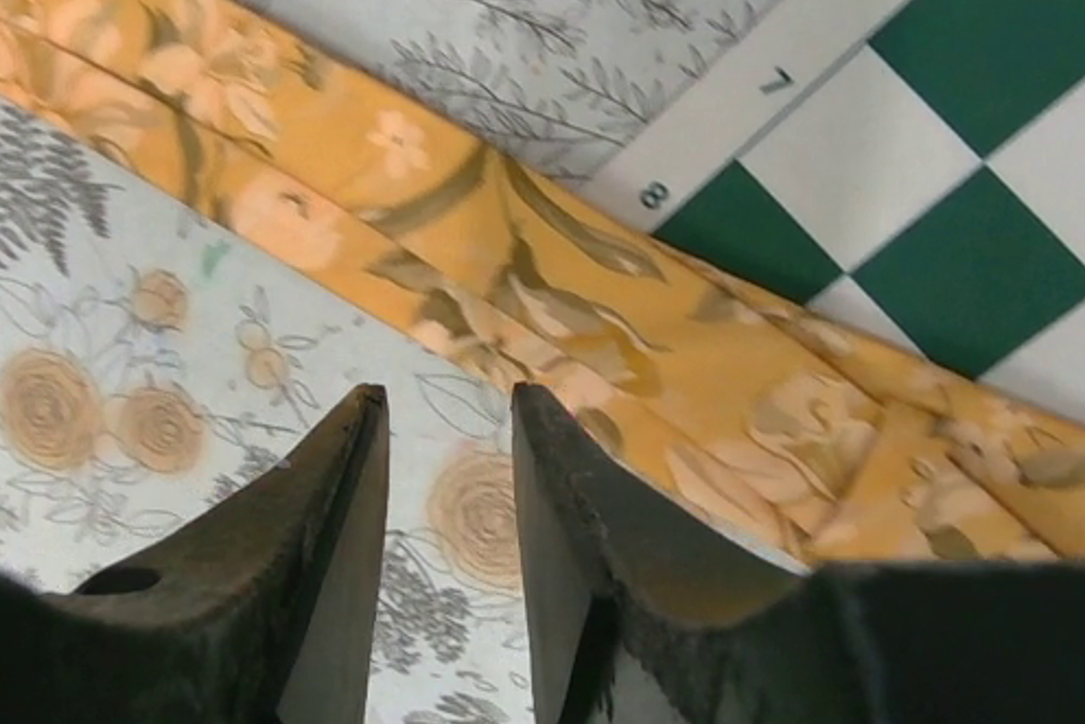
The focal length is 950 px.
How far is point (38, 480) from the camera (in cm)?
30.0
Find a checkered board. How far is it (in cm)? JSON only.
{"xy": [1046, 99], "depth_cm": 20.0}
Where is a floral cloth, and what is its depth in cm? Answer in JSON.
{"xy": [808, 434], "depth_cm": 21.7}
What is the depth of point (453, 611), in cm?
26.3
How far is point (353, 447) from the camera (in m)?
0.114
